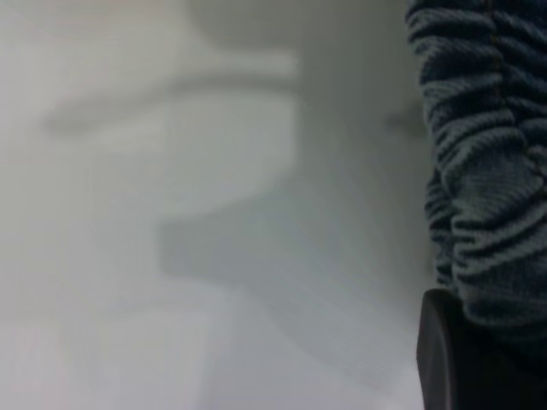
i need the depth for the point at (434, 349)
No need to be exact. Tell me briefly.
The range from the camera to the point at (434, 349) is 4 in.

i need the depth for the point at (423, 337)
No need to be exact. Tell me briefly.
The range from the camera to the point at (423, 337) is 5 in.

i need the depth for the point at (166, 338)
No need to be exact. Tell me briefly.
The range from the camera to the point at (166, 338) is 7 in.

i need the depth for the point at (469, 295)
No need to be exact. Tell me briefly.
The range from the camera to the point at (469, 295) is 4 in.

